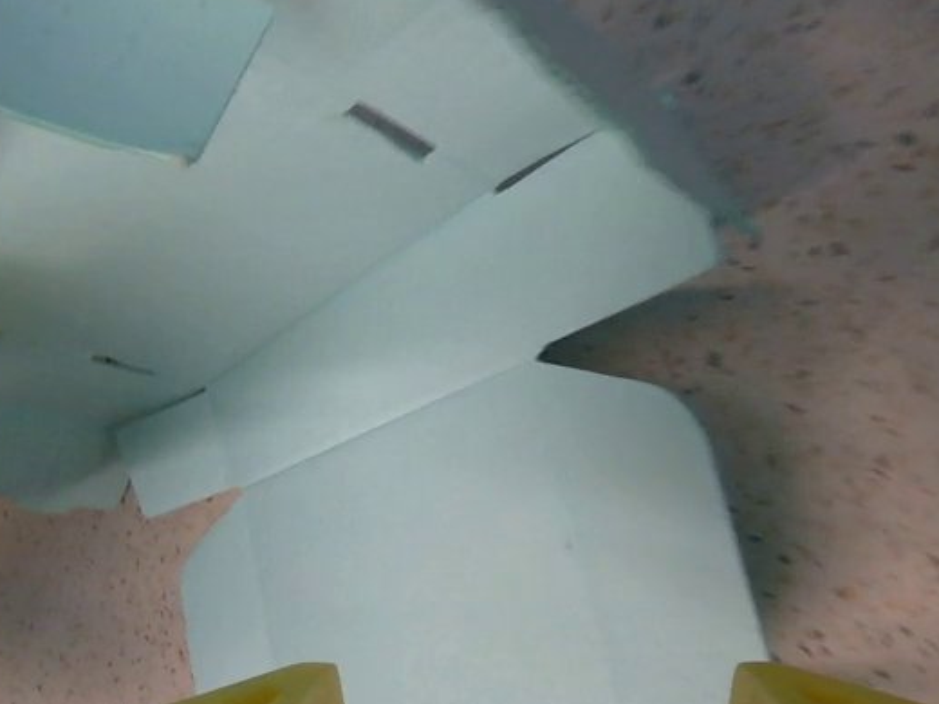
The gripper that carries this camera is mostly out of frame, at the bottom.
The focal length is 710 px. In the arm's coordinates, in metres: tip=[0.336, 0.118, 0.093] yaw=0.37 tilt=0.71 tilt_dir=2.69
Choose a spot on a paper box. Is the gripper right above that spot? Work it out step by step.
Paper box: at (307, 318)
Going straight down, the gripper lands at: (714, 594)
Offset right in the image ≈ -0.126 m
Offset up in the image ≈ 0.078 m
Image right, in the arm's axes = (cos(yaw), sin(yaw)) = (cos(0.37), sin(0.37)) = (0.932, 0.362)
Image up, in the arm's axes = (-sin(yaw), cos(yaw)) = (-0.362, 0.932)
Move = offset right × image right + offset up × image up = -0.126 × (0.932, 0.362) + 0.078 × (-0.362, 0.932) = (-0.146, 0.027) m
Goal = tip + move = (0.336, 0.118) + (-0.146, 0.027) = (0.190, 0.145) m
Distance to move = √((-0.146)² + 0.027²) = 0.148 m
Lined up (within 0.02 m)? 0.148 ≥ 0.02, so no
